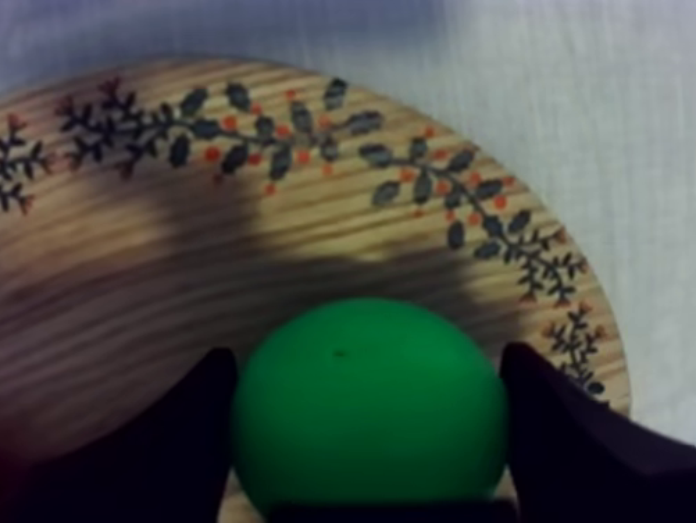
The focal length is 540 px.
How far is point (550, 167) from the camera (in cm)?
16.8
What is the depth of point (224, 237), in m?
0.139
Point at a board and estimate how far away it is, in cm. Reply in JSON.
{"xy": [103, 278], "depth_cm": 13.5}
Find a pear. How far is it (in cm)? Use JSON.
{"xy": [367, 405], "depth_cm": 11.1}
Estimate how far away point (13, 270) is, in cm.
12.5
